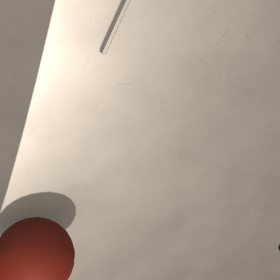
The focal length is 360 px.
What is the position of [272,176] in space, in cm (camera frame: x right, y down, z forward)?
(12.4, 3.4, 34.2)

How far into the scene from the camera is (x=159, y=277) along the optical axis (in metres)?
0.396

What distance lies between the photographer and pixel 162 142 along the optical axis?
26.1 cm

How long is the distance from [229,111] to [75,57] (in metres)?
0.124

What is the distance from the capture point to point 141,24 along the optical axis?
0.644ft

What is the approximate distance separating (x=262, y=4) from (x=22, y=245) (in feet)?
0.678

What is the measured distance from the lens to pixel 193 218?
342 mm

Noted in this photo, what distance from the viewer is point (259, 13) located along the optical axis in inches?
8.60

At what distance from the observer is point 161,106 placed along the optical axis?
0.785 ft

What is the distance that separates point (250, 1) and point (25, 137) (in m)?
0.155

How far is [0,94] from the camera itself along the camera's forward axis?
0.635 feet

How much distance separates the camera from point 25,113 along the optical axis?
207 millimetres

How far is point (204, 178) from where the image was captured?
1.006 ft

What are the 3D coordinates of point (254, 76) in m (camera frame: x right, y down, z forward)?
(0.078, -0.043, 0.250)

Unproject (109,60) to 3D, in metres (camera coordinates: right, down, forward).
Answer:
(-0.017, -0.045, 0.203)
